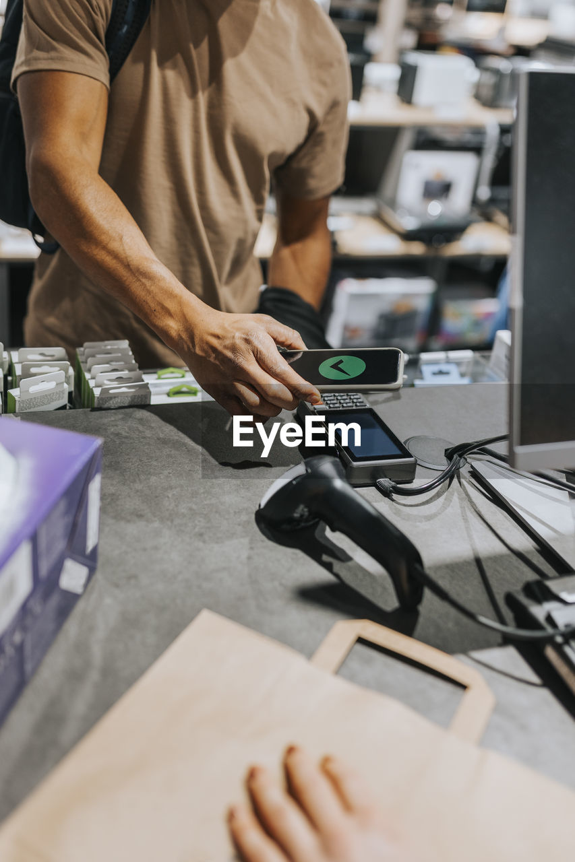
> Please report the distance between the lens and the smartphone located at column 349, row 368.
A) 166.0 cm
B) 105.4 cm
B
> whats closer to the camera the cardboard box located at column 381, row 313 or the barcode scanner located at column 340, row 516
A) the barcode scanner
B) the cardboard box
A
> need width of the barcode scanner located at column 340, row 516
A) 4.1 cm
B) 8.2 cm
C) 1.0 cm
D) 2.0 cm
B
